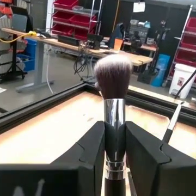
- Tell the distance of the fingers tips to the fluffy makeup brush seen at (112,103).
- Approx. 1.9 centimetres
